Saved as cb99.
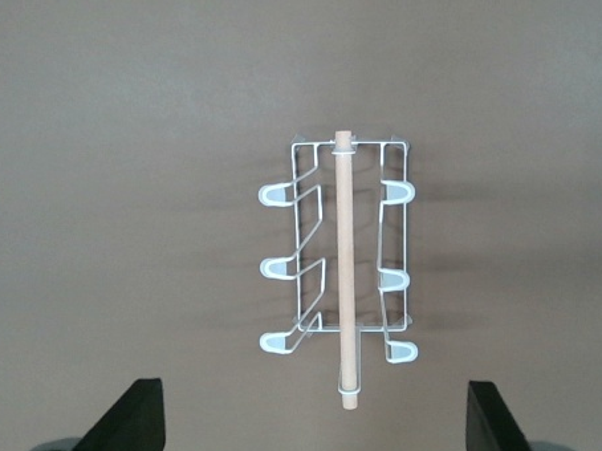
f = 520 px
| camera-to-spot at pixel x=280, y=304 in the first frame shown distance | 64 centimeters. |
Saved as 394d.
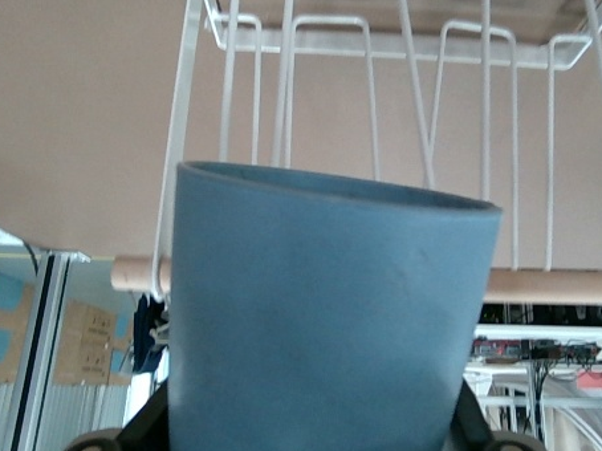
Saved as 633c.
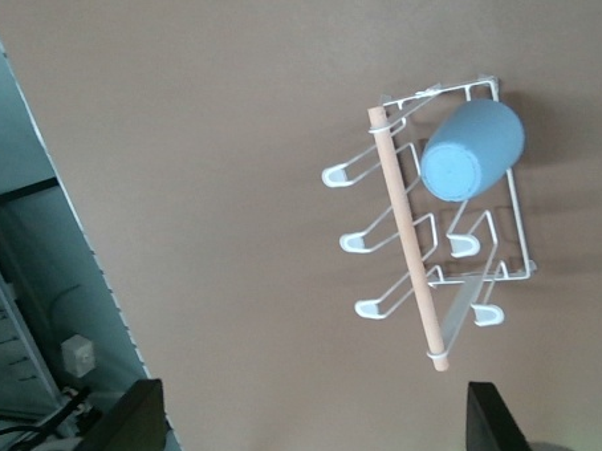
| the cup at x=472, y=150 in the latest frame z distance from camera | 40 centimeters. |
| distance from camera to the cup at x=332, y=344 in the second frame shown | 10 centimeters. |
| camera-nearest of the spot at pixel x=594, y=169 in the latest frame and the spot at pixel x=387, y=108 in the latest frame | The spot at pixel x=594, y=169 in the latest frame. |
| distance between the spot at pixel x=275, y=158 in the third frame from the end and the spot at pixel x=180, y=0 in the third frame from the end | 21 centimeters. |
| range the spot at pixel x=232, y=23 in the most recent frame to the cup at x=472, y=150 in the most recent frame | 38 centimeters. |
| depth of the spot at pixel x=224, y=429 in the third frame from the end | 68 centimeters. |
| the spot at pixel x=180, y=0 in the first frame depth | 59 centimeters. |
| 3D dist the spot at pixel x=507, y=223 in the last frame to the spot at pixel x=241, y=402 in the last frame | 58 centimeters. |
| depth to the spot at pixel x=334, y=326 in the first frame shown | 63 centimeters. |
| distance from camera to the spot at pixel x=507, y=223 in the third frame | 56 centimeters. |
